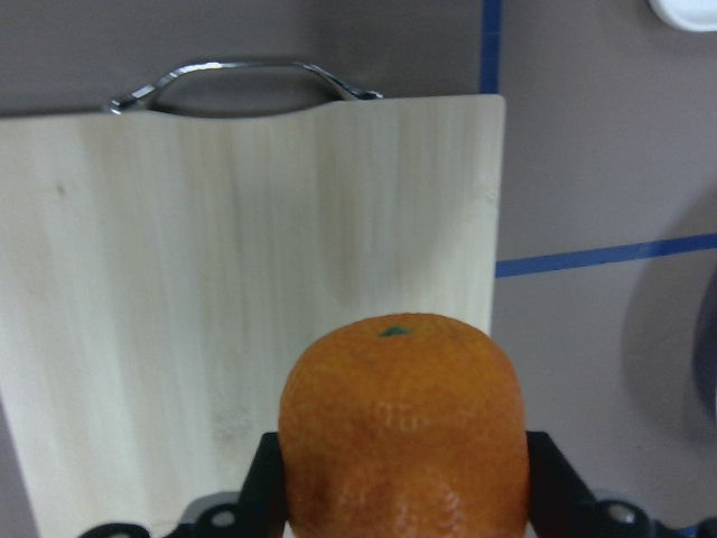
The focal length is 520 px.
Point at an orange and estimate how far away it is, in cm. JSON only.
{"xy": [402, 421], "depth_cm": 13.0}
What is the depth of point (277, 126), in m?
0.234
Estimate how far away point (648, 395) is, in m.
0.351
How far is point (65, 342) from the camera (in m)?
0.242
